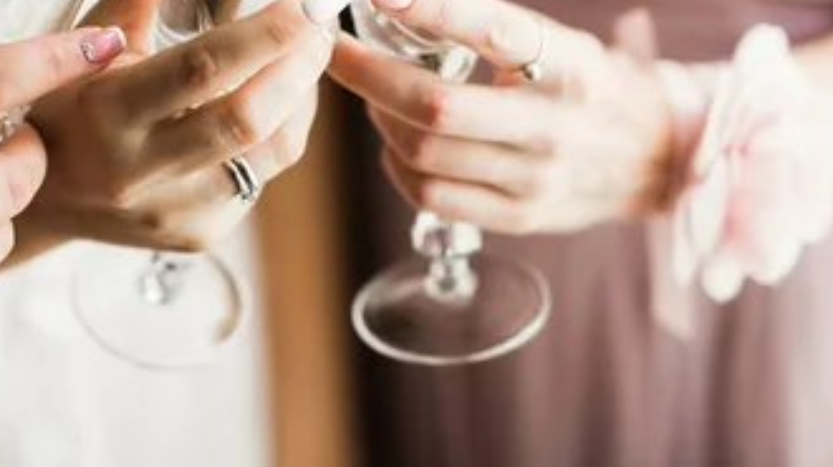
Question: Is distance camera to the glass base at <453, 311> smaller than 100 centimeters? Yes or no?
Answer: Yes.

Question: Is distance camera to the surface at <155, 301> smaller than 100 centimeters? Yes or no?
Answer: Yes.

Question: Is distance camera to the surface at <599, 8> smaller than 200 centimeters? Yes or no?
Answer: Yes.

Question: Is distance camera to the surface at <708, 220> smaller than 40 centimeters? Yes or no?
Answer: No.

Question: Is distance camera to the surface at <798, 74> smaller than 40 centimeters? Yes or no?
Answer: No.

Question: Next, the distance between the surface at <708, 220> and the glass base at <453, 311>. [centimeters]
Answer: About 9.3 centimeters.

